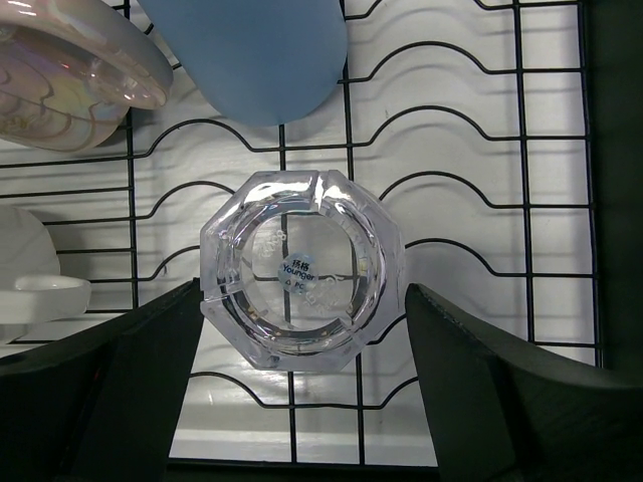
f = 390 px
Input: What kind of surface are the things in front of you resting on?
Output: They are on a black wire rack above a white surface.
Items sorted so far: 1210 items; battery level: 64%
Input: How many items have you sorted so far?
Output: I have sorted 1210 items so far.
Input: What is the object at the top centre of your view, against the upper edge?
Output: A blue cup or tumbler
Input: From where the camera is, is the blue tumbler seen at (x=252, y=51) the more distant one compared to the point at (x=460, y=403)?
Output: yes
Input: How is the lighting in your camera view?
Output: Fairly dim, with some glare
